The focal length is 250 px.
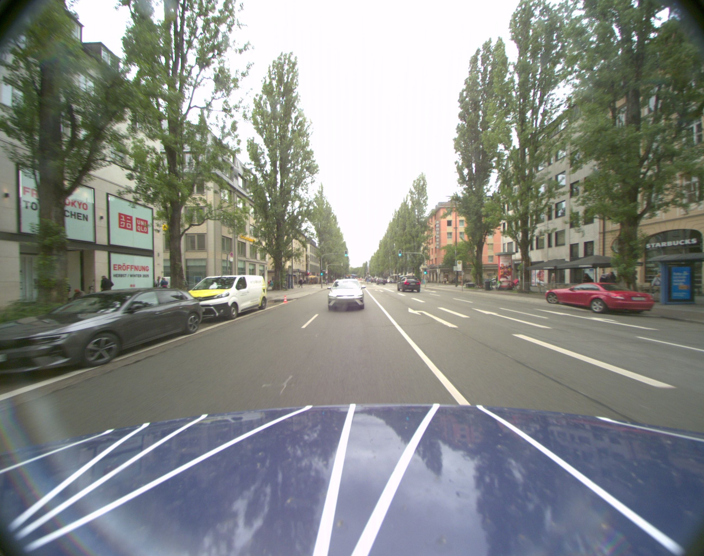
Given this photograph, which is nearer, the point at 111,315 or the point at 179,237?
the point at 111,315

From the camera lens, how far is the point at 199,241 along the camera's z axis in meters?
34.6

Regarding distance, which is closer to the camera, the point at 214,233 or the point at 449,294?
the point at 449,294

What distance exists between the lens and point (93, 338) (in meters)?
4.61

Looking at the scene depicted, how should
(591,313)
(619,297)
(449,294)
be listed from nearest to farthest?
(619,297), (591,313), (449,294)

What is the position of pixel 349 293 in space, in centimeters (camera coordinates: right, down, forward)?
(-18, 63, 1188)

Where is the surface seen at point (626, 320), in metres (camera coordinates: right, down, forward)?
(10.73, 1.56, 9.71)

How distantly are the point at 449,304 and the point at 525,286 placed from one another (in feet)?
44.1

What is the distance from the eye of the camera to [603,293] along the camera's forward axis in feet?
35.2

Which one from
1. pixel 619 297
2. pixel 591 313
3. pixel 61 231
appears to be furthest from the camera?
pixel 591 313

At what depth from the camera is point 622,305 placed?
393 inches

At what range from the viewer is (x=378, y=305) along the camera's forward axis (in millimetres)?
14711

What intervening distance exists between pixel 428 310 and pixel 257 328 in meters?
7.82

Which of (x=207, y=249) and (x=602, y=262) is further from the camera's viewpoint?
(x=207, y=249)

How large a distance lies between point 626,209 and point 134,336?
21353mm

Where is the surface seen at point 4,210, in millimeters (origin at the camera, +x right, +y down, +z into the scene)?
(-17256, -3453, 12225)

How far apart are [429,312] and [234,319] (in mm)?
8350

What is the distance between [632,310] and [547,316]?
10.3 ft

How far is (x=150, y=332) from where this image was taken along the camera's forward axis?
584 centimetres

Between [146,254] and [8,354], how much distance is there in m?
20.5

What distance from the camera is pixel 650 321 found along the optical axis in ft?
31.2

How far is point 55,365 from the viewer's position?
13.3ft

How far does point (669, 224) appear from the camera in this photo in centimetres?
1855
